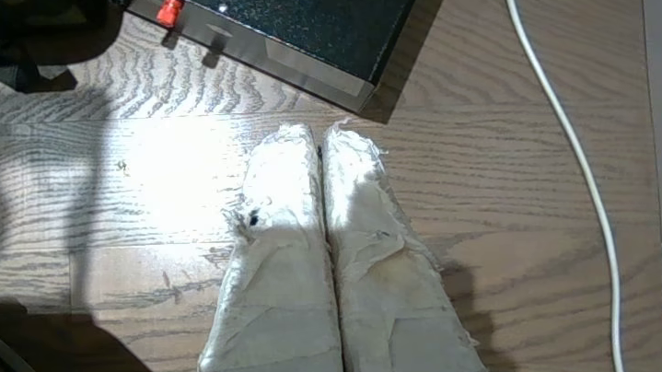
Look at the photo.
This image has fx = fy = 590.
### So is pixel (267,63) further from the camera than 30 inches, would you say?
No.

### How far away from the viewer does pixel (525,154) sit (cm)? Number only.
64.1

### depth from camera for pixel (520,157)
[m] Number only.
0.640

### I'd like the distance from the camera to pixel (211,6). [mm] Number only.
479

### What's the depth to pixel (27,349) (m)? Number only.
0.588

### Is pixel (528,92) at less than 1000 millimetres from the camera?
Yes.

